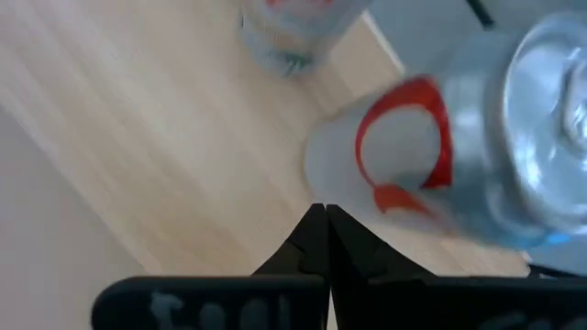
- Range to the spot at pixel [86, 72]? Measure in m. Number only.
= 0.150
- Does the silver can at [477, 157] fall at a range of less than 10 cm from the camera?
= Yep
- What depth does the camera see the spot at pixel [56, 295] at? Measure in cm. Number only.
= 16.7
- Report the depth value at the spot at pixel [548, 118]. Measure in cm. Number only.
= 7.2
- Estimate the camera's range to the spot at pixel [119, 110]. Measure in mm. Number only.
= 152
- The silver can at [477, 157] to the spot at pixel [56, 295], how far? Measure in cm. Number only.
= 21.9
